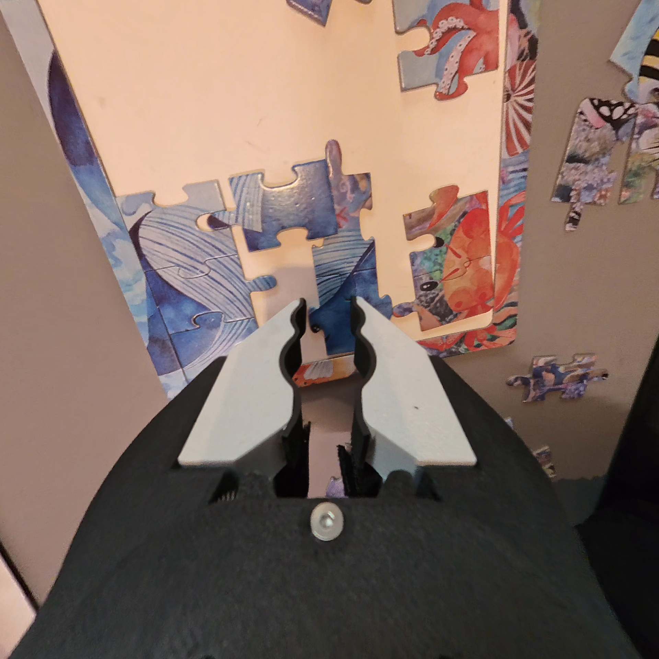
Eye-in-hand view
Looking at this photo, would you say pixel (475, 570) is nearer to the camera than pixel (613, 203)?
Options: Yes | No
Yes
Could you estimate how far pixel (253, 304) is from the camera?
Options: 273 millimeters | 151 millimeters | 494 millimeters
151 millimeters
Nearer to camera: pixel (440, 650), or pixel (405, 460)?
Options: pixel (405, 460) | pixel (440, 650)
pixel (440, 650)
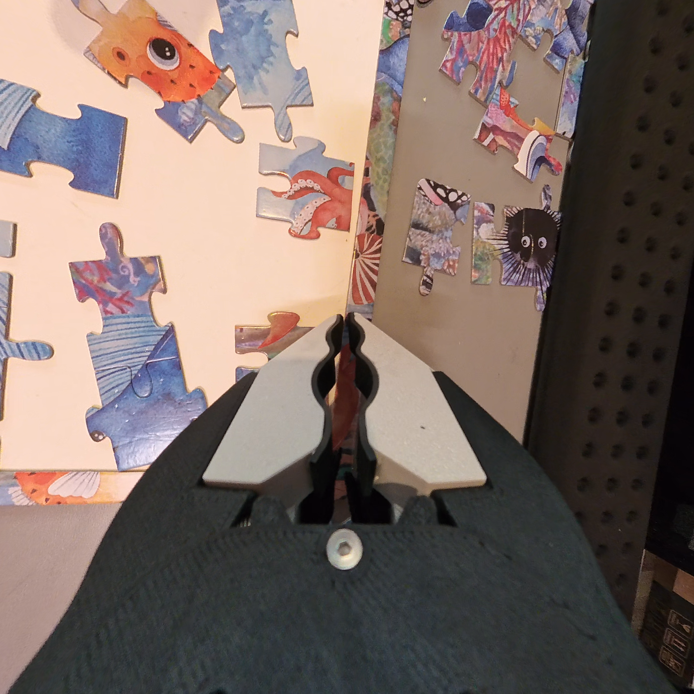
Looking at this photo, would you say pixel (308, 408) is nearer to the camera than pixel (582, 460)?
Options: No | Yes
Yes
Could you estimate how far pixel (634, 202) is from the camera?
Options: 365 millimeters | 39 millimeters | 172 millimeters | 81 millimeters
172 millimeters
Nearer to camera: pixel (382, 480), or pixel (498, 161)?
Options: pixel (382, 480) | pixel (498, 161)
pixel (382, 480)
